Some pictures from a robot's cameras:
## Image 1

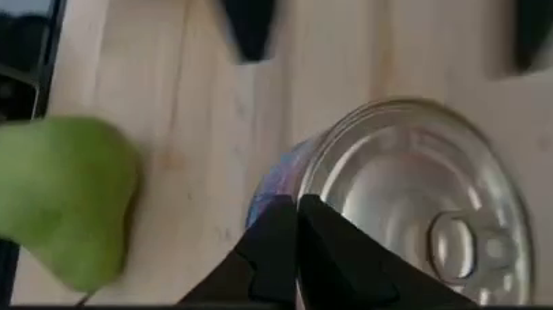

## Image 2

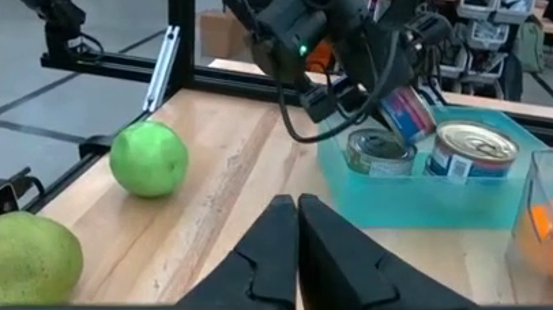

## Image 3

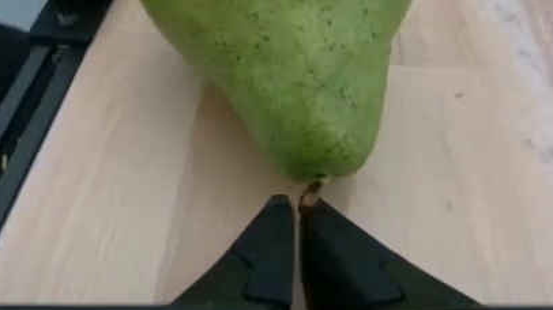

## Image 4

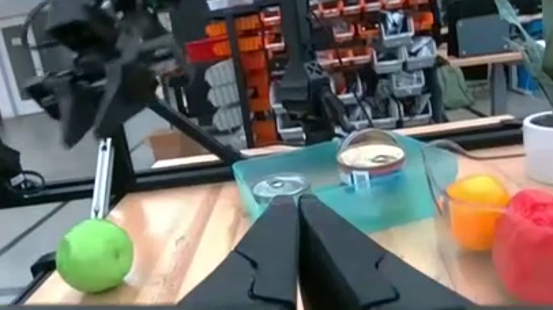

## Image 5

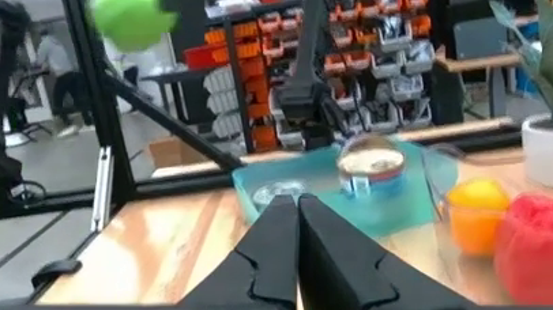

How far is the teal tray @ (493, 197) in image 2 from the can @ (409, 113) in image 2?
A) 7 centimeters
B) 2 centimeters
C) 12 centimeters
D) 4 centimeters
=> C)
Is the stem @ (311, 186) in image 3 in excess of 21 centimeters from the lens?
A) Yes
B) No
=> B)
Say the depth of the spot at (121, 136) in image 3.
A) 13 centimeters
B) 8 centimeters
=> A)
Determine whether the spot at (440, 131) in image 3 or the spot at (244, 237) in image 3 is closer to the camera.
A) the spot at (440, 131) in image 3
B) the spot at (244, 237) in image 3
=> B)
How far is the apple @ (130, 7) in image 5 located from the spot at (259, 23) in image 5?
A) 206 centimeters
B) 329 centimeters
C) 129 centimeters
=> A)
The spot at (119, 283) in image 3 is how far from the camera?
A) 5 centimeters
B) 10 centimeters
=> B)
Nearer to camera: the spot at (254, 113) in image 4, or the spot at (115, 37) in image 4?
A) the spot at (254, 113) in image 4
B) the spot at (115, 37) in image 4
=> B)
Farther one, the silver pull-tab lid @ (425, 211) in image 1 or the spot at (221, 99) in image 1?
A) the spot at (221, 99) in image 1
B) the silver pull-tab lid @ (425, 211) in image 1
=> A)
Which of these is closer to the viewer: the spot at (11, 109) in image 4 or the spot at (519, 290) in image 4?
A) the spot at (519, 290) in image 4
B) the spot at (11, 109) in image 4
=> A)
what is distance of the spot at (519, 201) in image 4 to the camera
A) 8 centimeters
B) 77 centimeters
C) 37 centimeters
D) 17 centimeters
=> C)
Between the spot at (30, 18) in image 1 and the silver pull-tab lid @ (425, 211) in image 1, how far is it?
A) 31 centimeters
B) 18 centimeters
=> A)
